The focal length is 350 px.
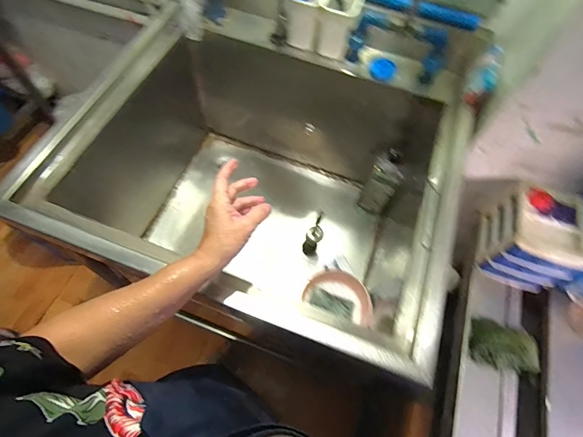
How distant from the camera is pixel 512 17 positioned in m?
0.676

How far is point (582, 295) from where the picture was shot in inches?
27.93

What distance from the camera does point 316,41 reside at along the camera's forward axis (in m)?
0.757

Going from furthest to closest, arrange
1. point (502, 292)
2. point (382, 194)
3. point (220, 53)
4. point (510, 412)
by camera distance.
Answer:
point (382, 194) → point (220, 53) → point (502, 292) → point (510, 412)

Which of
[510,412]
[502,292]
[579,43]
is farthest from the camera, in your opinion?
[502,292]

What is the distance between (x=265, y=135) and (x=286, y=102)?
0.468 feet

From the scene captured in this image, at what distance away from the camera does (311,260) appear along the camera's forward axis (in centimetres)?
94.5

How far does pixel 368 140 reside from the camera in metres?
1.037

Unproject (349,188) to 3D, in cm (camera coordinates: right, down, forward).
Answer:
(17.5, -9.2, 106.1)

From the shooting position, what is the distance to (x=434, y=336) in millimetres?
491

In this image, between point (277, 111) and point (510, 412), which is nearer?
point (510, 412)

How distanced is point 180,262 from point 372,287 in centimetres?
65.2

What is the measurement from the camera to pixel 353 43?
73.9cm

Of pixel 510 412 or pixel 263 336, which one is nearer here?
pixel 510 412

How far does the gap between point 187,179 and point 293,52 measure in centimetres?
46.8

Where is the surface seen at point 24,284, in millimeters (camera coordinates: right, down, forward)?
(-995, 247, 1292)

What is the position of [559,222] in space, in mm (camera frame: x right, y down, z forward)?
(537, 8, 712)

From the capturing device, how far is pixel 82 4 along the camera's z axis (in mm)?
1127

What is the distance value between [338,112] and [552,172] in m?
0.539

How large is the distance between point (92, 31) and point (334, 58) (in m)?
1.005

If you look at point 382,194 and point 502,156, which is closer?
point 502,156

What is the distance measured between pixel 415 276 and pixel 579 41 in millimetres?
402

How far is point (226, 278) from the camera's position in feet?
1.788
